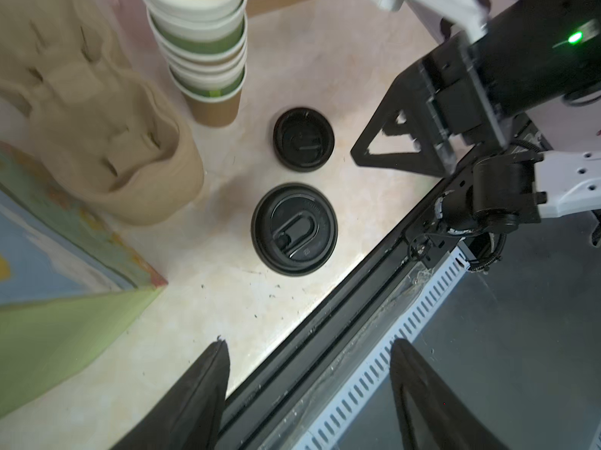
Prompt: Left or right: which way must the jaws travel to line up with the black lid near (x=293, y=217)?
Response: left

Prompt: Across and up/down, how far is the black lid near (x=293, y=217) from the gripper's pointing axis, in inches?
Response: left: 0.4, then down: 1.1

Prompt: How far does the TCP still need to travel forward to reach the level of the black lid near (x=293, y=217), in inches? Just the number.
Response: 6.2

